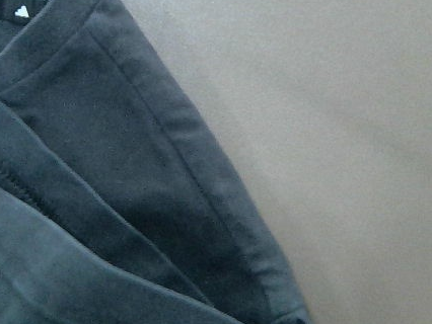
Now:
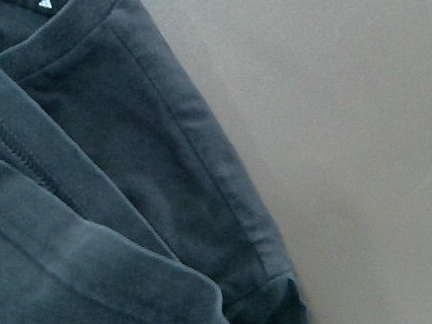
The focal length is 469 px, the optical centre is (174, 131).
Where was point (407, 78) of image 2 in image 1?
out of view
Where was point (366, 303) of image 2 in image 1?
out of view
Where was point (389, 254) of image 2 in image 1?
out of view
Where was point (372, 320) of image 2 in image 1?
out of view
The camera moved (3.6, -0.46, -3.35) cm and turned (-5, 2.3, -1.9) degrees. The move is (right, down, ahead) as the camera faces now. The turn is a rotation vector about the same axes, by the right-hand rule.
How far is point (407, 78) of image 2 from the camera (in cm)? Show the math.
In image 1: out of view, so can't triangulate
Estimated depth: about 18.9 cm
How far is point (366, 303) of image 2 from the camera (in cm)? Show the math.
In image 1: out of view, so can't triangulate
Estimated depth: about 18.6 cm
